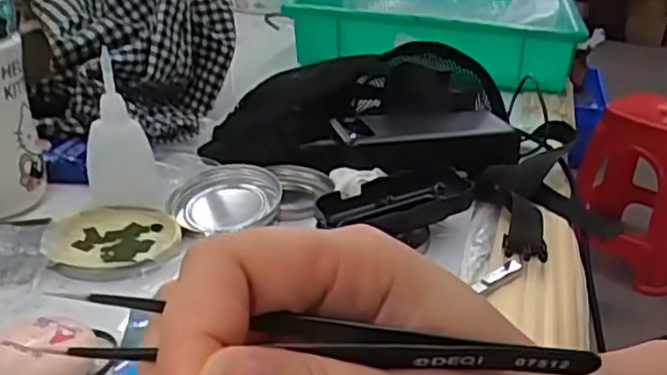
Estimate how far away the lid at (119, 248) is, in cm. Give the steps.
Edge pixels: (40, 241), (181, 241)
Real span ≈ 9.1 cm
Span in the image = 181 − 40 = 141 px
Focal length ≈ 670 px
Depth = focal length × real span ÷ span in the image = 670 × 9.1 ÷ 141 = 43.2 cm
